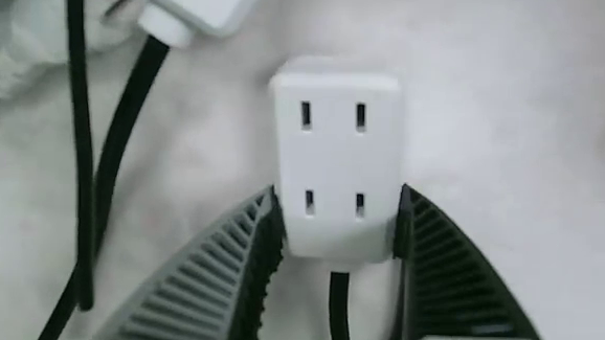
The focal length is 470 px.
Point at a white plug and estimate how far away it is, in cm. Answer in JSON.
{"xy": [339, 111], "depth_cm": 9.9}
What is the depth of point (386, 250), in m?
0.114
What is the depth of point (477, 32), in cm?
11.4
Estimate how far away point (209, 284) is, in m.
0.091
